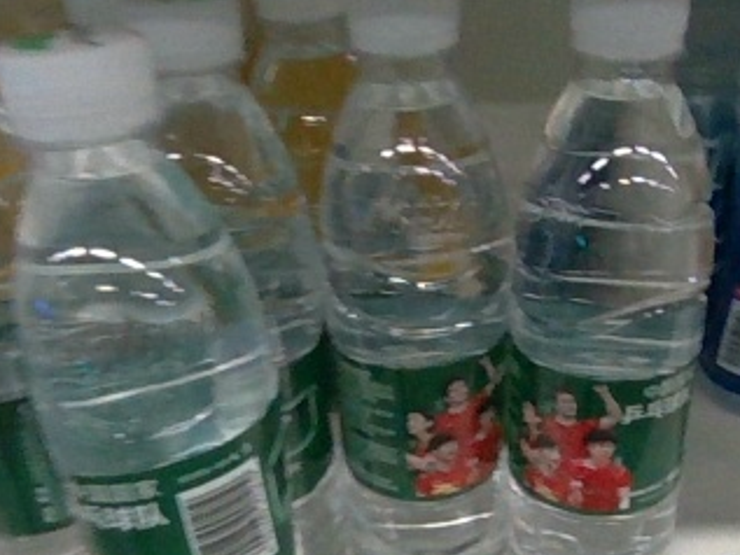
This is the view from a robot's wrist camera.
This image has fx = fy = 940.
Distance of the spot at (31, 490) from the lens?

0.306 m

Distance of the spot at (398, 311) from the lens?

0.286 m

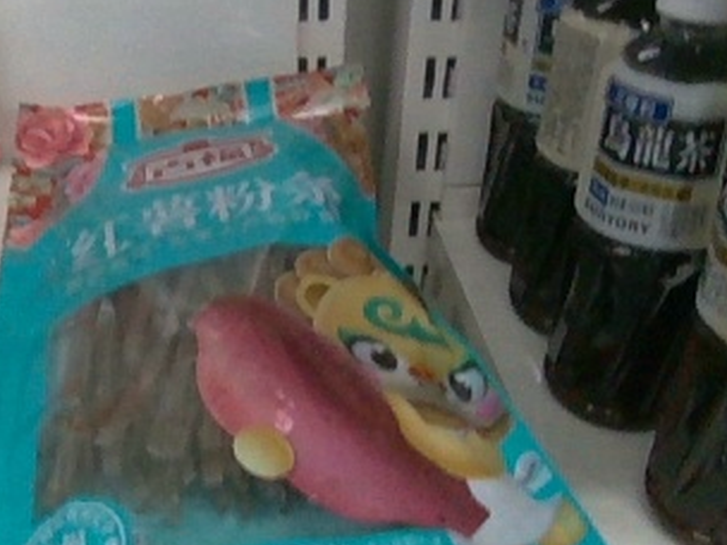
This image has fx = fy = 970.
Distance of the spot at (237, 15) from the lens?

0.526 m

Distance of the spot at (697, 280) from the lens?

0.416 m

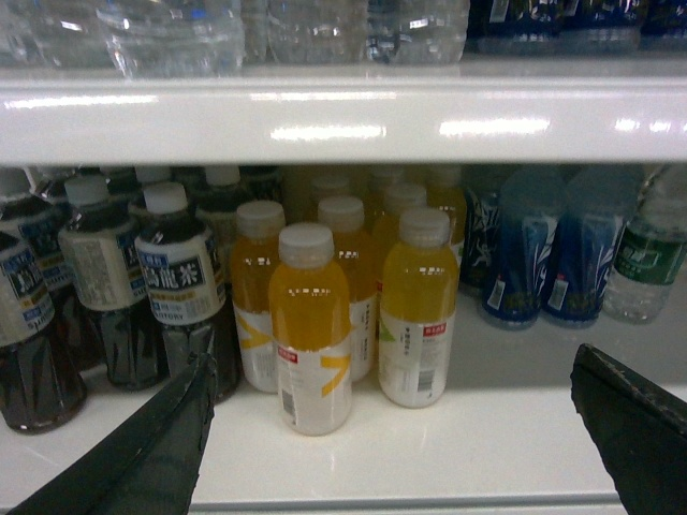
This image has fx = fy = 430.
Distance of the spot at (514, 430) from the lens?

0.383 m

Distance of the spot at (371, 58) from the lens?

0.265 m

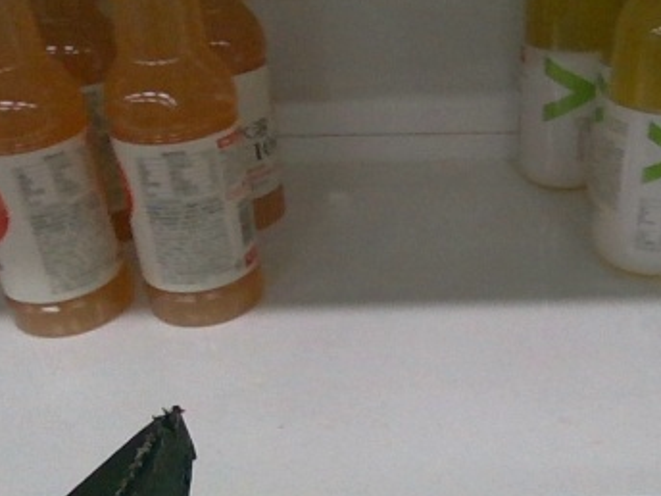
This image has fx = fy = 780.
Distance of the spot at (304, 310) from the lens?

0.430 m

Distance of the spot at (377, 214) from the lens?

0.524 m

